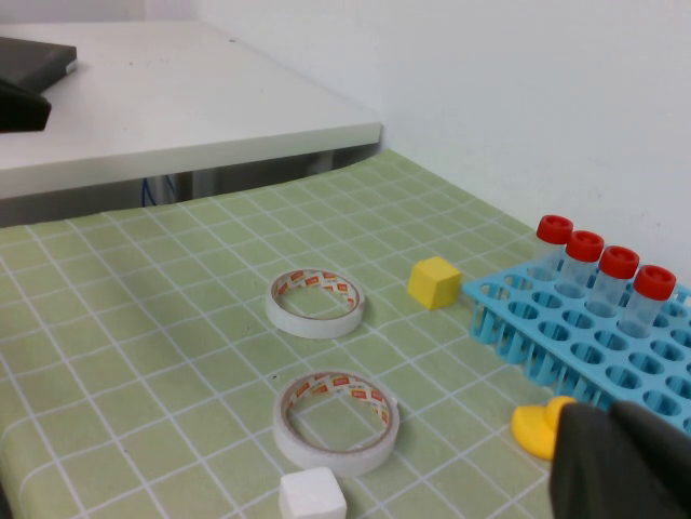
**Locate a yellow duck with one point.**
column 536, row 427

**Check if the surface at column 185, row 43 is closer to camera than the surface at column 146, row 293. Answer yes or no.**
no

